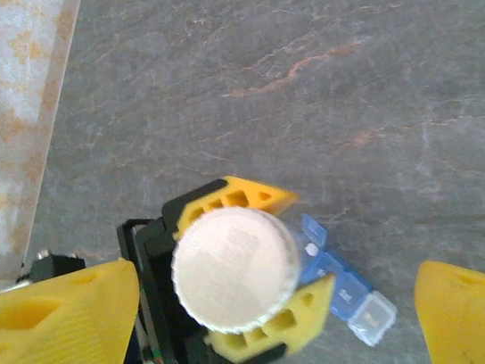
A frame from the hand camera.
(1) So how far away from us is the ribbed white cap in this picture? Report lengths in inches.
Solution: 4.5 in.
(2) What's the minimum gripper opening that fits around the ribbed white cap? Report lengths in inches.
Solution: 1.7 in.
